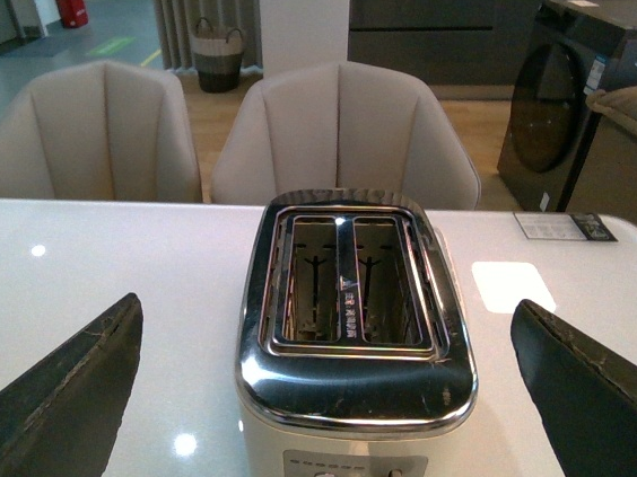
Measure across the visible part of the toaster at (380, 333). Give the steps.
Physical size ~ 15.0 cm
Opposite edges: (238, 333), (467, 333)
Apparent size = 467 - 238 = 229 px
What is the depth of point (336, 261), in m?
0.38
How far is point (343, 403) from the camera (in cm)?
25.3
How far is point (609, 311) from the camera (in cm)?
56.7
